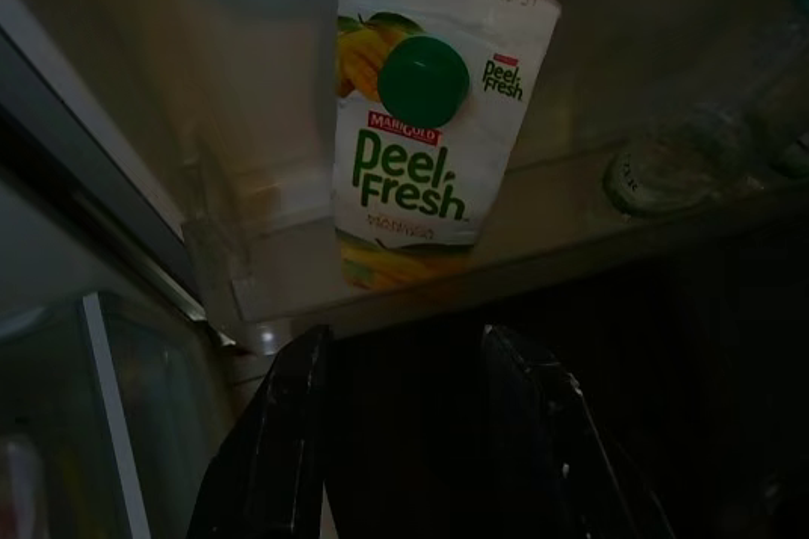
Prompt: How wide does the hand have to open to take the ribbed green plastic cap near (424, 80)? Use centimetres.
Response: 2.5 centimetres

